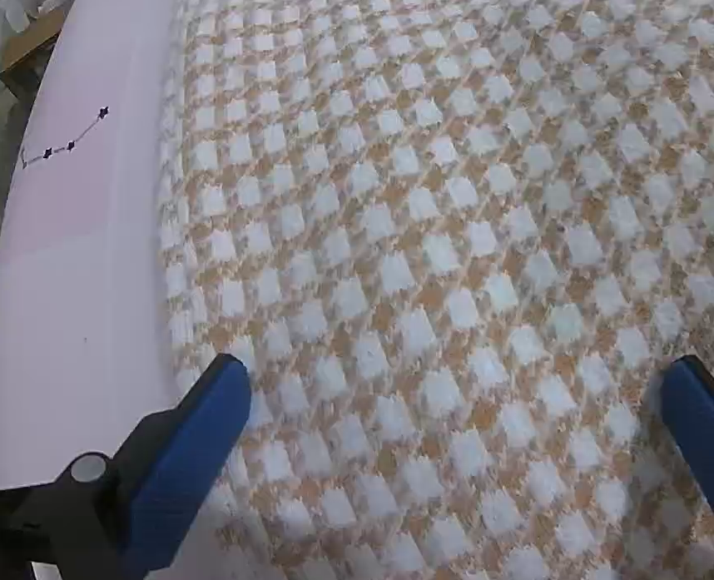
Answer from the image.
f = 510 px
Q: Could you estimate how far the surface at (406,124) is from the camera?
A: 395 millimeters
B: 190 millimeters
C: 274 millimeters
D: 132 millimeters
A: D
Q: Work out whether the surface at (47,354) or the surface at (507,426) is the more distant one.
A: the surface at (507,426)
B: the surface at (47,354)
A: B
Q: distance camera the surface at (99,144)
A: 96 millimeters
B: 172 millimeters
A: B
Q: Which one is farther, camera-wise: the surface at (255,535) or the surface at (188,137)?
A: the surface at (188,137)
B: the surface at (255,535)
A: A
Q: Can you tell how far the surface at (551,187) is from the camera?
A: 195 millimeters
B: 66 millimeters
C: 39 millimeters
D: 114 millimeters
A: D
